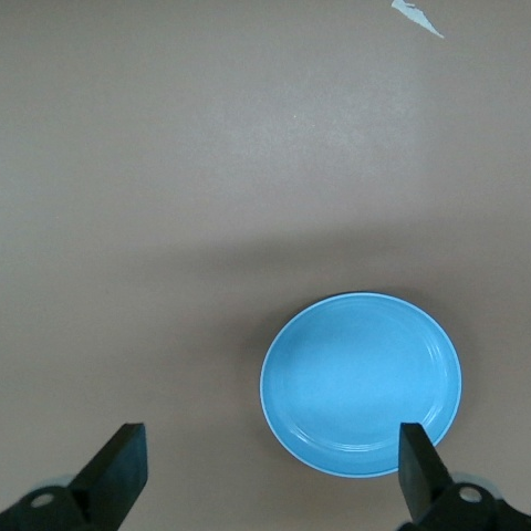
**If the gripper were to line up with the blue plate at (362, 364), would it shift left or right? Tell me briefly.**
Right, that's it.

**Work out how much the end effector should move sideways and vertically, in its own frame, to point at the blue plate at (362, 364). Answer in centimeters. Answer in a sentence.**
Go 7.2 cm right and 5.7 cm down.

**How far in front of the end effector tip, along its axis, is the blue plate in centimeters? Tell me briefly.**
Around 26.6 cm to go.

